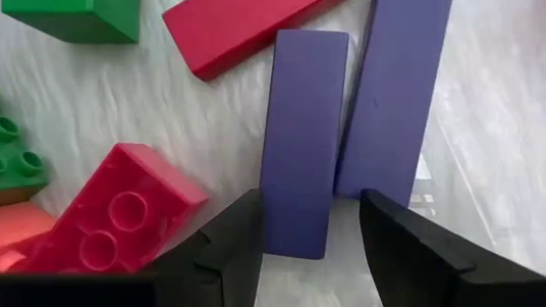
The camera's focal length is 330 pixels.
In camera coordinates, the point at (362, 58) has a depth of 4.4 inches.
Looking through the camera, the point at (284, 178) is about 4.2 inches away.
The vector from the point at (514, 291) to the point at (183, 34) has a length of 4.3 inches.
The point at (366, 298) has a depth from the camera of 4.8 inches.
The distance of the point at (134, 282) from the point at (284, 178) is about 3.0 inches.
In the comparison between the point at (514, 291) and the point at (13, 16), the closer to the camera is the point at (514, 291).
